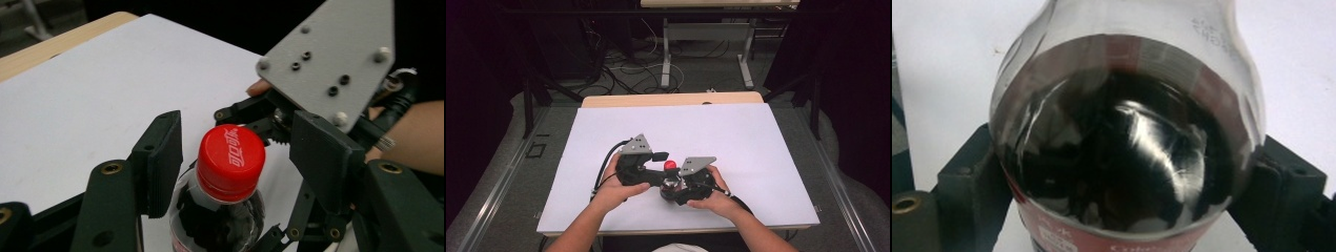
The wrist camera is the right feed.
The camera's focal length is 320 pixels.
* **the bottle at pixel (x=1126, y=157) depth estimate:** 0.067 metres.
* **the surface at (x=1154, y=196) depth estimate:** 0.068 metres.
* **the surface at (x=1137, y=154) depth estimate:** 0.067 metres.
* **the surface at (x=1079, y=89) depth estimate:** 0.067 metres.
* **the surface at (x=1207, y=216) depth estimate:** 0.072 metres.
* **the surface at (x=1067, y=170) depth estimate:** 0.068 metres.
